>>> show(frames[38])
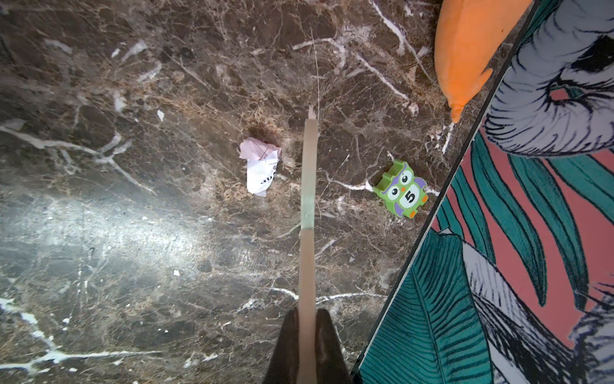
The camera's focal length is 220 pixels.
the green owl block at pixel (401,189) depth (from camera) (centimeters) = 27.4
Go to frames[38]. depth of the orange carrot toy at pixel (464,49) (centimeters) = 21.0
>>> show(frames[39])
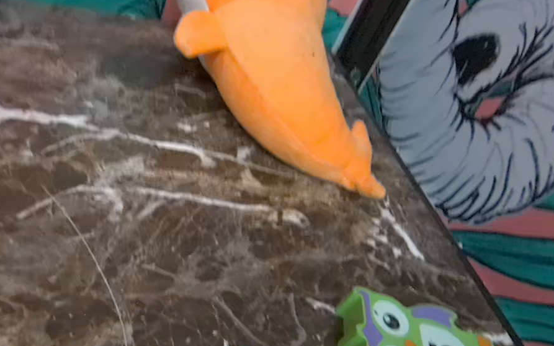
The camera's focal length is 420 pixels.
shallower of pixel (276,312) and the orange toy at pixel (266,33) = pixel (276,312)
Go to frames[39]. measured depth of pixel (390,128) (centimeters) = 47.5
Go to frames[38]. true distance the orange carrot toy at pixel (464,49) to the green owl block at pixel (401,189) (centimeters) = 14.4
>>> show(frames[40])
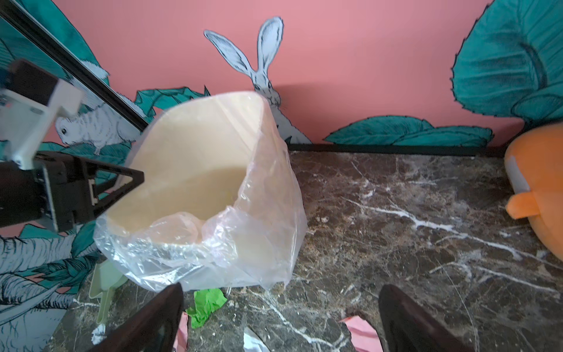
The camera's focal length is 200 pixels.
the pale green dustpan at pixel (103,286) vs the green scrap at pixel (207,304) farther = pale green dustpan
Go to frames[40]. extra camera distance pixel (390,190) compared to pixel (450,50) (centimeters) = 11.0
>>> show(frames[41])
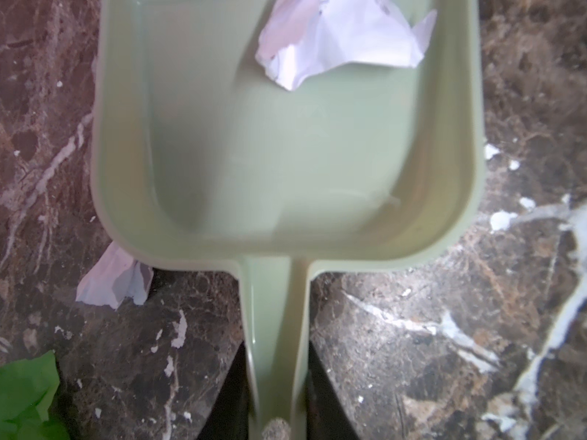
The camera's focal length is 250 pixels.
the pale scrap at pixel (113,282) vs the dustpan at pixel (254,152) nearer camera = dustpan
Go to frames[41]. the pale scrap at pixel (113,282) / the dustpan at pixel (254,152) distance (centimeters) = 9.8
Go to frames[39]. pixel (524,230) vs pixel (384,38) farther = pixel (384,38)
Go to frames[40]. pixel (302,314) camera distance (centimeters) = 36.2
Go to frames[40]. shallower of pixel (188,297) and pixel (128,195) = pixel (128,195)
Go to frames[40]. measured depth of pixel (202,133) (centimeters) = 35.0
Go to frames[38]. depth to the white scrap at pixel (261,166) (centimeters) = 21.9
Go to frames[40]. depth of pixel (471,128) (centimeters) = 39.1
